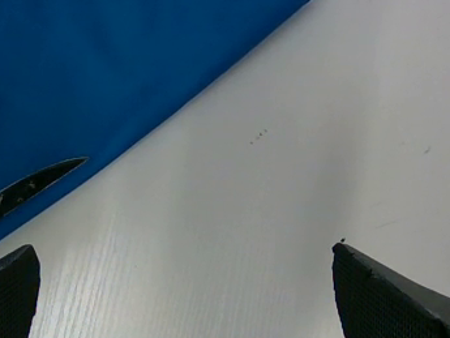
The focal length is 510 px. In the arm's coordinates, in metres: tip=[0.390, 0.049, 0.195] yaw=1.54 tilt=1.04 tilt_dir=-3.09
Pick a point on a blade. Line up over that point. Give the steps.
Blade: at (30, 188)
Where the gripper would land: (225, 261)
Error right in the picture ≈ -0.134 m
Error up in the picture ≈ 0.050 m
Picture right, in the arm's axes = (cos(yaw), sin(yaw)) = (cos(1.54), sin(1.54)) = (0.031, 1.000)
Picture up, in the arm's axes = (-sin(yaw), cos(yaw)) = (-1.000, 0.031)
Move = error right * picture right + error up * picture up = -0.134 * (0.031, 1.000) + 0.050 * (-1.000, 0.031) = (-0.054, -0.132) m
Goal = tip + move = (0.390, 0.049) + (-0.054, -0.132) = (0.336, -0.083) m
Distance to move = sqrt((-0.054)^2 + (-0.132)^2) = 0.143 m
Lined up before moving (within 0.02 m)? 0.143 >= 0.02, so no
